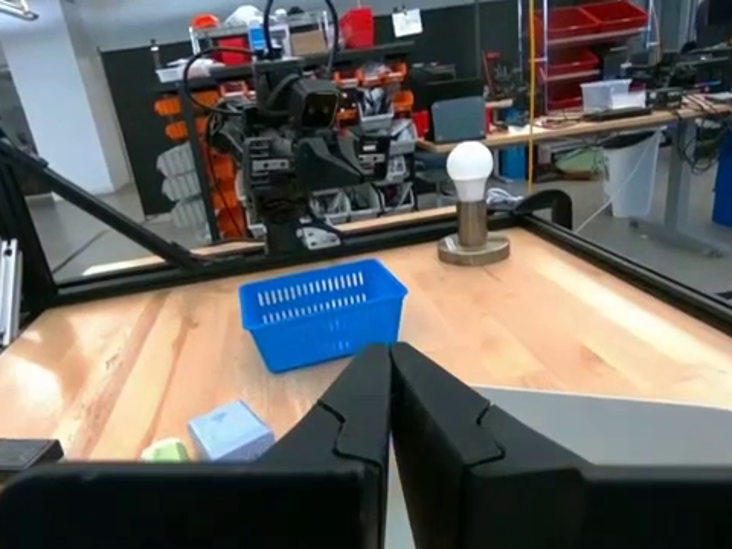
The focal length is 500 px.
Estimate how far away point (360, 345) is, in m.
0.465
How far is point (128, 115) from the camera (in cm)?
378.7
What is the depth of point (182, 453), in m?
0.337
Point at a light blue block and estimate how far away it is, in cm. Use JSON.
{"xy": [232, 435], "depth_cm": 33.7}
